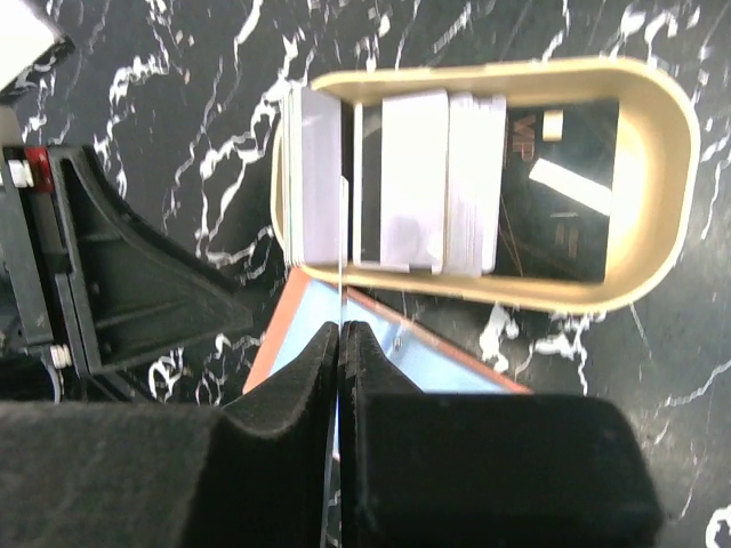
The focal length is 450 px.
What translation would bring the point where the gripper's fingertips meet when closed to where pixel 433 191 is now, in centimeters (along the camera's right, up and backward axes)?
(4.2, 6.1, -7.8)

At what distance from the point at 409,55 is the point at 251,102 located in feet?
0.355

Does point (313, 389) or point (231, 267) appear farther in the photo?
point (231, 267)

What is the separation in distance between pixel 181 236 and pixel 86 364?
142 mm

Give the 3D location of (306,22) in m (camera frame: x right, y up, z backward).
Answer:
(-0.036, 0.156, -0.272)

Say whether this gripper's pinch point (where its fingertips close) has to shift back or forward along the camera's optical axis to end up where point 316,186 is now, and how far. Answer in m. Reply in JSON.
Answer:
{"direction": "forward", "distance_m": 0.075}

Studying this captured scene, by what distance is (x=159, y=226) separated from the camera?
1.094 ft

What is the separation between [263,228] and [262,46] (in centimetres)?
11.6

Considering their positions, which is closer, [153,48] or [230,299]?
[230,299]

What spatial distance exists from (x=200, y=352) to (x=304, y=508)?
0.959 feet

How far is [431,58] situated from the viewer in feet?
0.801

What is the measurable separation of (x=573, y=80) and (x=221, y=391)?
0.946 ft

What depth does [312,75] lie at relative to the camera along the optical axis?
27.3cm

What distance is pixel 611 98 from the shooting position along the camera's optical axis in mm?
199

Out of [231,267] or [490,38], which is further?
[231,267]

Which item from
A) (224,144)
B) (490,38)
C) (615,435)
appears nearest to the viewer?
(615,435)

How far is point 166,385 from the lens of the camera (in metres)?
0.346

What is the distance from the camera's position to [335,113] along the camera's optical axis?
0.761 feet

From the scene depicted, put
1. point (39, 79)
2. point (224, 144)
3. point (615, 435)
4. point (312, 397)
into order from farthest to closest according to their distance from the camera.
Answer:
point (224, 144) → point (39, 79) → point (312, 397) → point (615, 435)

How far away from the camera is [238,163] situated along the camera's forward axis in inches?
11.83

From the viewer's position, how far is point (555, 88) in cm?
19.9

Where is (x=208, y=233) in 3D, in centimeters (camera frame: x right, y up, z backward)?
(-11.1, 3.2, -31.5)

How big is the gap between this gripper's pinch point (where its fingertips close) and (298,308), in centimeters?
13.4

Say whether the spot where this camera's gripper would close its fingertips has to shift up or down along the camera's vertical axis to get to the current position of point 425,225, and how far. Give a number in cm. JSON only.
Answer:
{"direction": "up", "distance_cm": 4.4}

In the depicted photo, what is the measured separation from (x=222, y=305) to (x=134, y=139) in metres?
0.183

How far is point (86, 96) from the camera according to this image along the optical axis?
0.353 m

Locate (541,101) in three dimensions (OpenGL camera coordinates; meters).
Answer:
(0.083, 0.084, -0.211)
